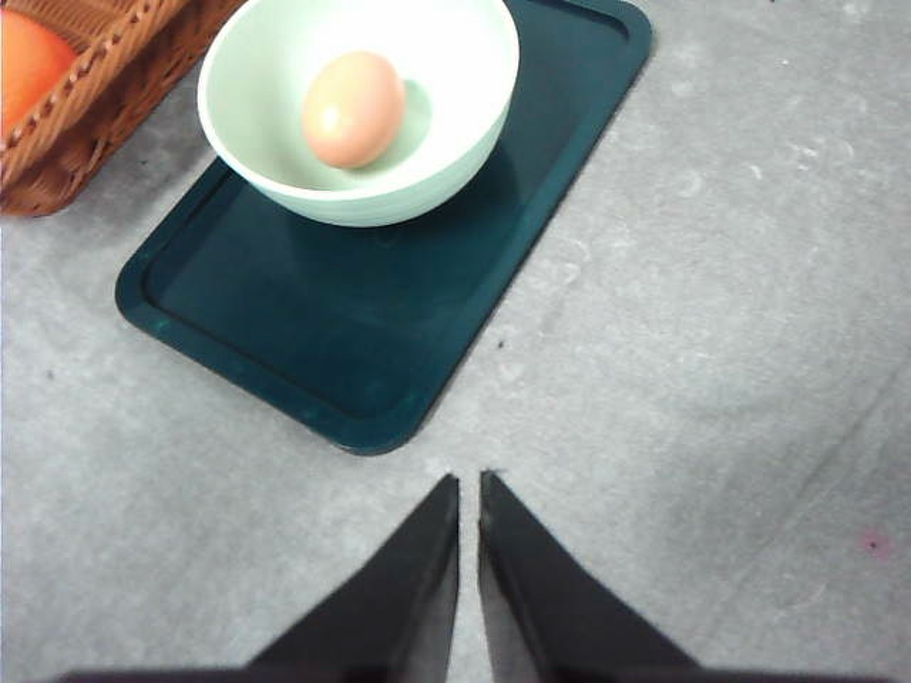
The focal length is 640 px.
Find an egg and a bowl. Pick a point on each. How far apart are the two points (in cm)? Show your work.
Egg: at (356, 98), depth ≈ 28.4 cm
Bowl: at (450, 49), depth ≈ 30.4 cm
Difference in the image plane ≈ 5.1 cm
Depth difference = 30.4 − 28.4 = 2.0 cm
Total distance = √(difference in the image plane² + depth difference²) = √(5.1² + 2.0²) = 5.5 cm
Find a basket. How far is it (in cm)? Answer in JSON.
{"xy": [137, 46], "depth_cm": 29.2}
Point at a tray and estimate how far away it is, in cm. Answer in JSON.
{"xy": [346, 326], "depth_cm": 28.6}
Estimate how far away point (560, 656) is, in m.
0.068
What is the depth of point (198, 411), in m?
0.280
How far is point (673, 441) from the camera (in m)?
0.257
